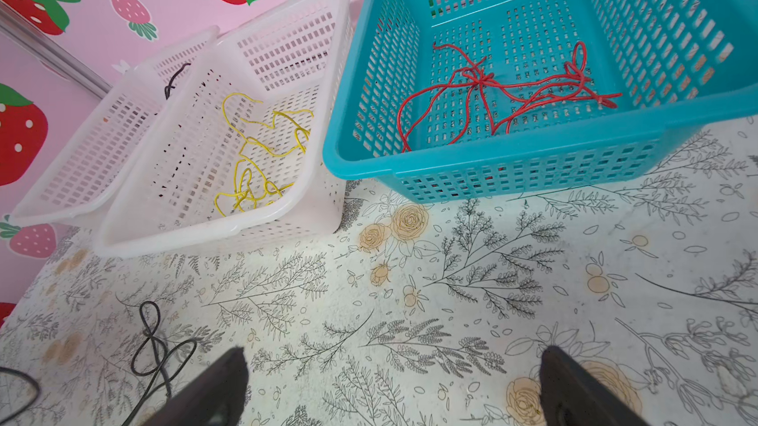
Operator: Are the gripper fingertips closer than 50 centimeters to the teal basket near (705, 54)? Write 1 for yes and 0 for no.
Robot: 1
